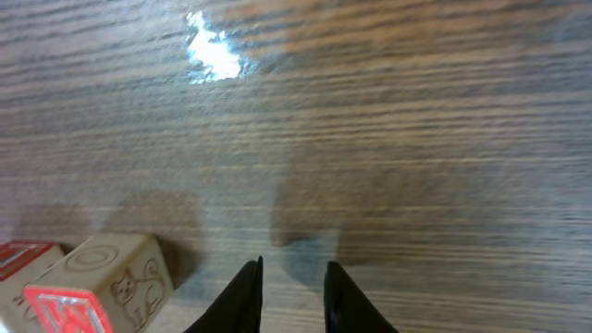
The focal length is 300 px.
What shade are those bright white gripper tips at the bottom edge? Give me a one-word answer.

Black

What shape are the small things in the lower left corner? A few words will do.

Cube-shaped

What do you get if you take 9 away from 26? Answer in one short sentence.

Taking 9 away from 26 leaves 17.

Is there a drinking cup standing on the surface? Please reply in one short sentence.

No, there is no cup in view.

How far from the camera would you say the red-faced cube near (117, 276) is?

~9.8 cm

